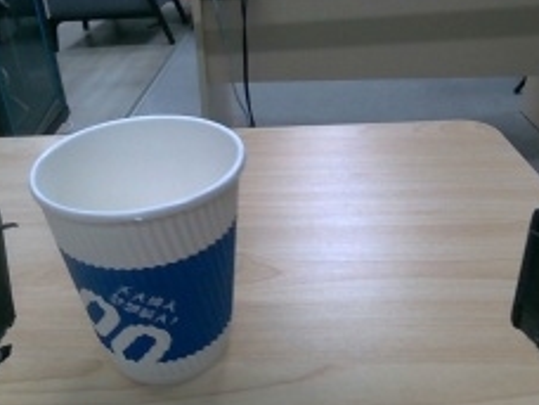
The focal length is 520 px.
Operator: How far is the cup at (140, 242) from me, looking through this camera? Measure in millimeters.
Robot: 163 millimeters.
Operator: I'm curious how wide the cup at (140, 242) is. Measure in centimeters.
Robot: 6.3 centimeters.
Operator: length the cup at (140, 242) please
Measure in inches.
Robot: 4.3 inches.
